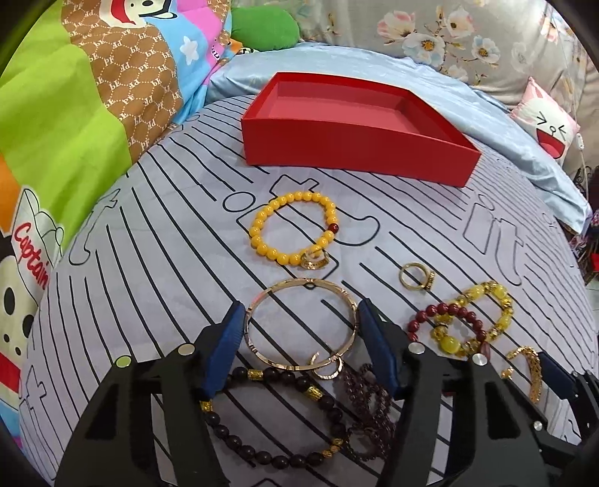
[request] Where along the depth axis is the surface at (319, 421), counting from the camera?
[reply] 4 in.
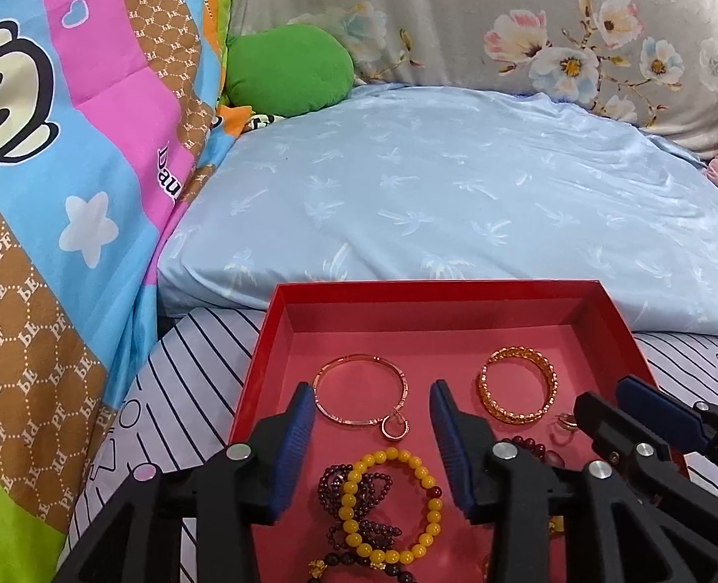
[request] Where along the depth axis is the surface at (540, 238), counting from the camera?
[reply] 11 in.
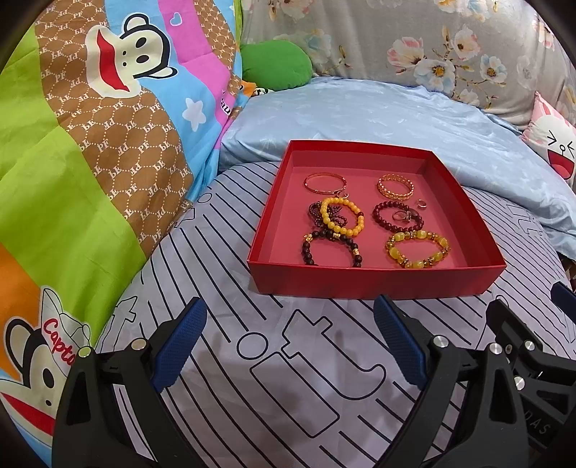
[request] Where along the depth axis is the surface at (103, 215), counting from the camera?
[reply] 8 in.
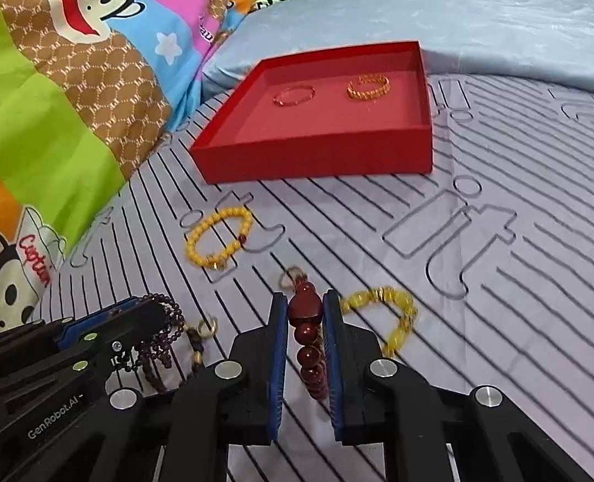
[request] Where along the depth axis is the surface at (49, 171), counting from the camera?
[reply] 15 in.
